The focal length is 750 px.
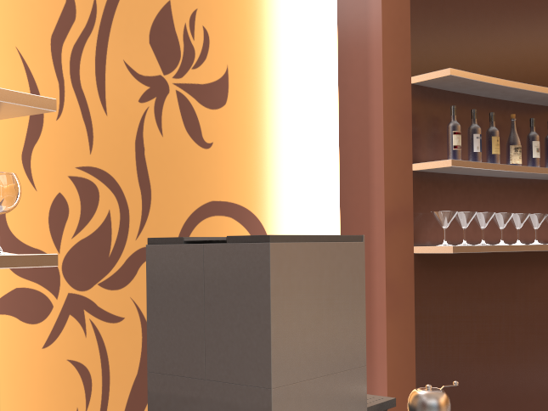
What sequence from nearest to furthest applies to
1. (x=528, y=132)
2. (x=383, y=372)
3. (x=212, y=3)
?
(x=212, y=3), (x=528, y=132), (x=383, y=372)

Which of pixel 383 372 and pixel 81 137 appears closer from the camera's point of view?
pixel 81 137

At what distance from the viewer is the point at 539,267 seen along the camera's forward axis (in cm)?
439

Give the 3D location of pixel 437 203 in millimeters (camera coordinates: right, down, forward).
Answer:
(858, -11, 3930)

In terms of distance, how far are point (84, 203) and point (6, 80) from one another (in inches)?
23.4

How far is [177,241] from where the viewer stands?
3.97 ft

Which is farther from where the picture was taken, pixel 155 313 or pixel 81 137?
pixel 81 137

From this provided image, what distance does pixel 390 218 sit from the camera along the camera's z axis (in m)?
3.94

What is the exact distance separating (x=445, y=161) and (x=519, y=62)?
1.13 meters

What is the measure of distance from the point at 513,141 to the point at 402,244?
89cm

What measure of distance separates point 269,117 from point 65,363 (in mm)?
1733

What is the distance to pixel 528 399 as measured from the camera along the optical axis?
169 inches

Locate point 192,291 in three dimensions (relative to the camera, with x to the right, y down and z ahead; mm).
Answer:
(-127, 135, 1181)

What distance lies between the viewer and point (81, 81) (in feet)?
11.0

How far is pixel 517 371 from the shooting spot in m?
4.25

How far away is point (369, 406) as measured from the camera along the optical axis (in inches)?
51.1

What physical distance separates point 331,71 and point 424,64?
0.80 metres

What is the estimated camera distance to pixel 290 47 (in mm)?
4329

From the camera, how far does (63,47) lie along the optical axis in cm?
329

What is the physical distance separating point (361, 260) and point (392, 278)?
2.71m

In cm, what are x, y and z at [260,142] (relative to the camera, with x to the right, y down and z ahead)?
(-7, -34, 412)

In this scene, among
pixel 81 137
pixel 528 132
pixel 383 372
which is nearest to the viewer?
pixel 81 137

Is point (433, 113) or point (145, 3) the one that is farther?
point (433, 113)
